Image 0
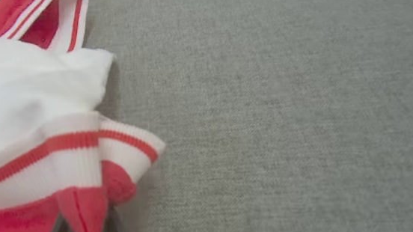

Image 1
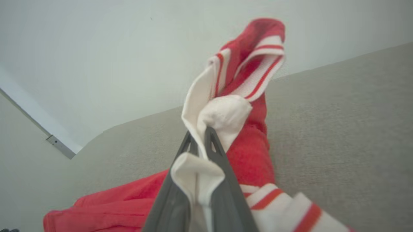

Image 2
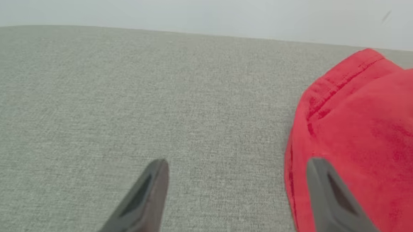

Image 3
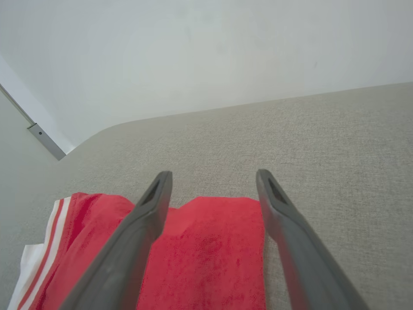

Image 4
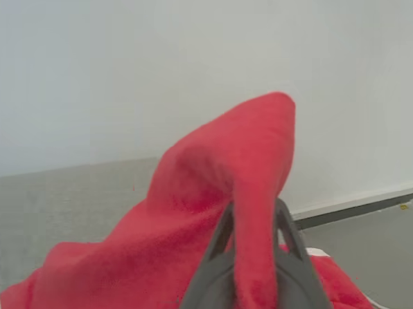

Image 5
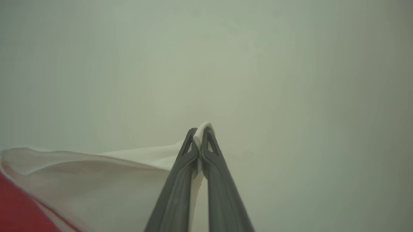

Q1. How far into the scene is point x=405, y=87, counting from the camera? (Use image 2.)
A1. approx. 24.8 centimetres

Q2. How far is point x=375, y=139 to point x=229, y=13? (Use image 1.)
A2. approx. 46.5 centimetres

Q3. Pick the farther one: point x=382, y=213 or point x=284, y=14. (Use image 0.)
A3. point x=284, y=14

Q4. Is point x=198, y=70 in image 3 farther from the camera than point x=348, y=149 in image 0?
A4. yes

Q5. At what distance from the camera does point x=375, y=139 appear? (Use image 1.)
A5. approx. 15.2 centimetres

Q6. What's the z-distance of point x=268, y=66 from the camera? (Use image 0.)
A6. approx. 19.4 centimetres

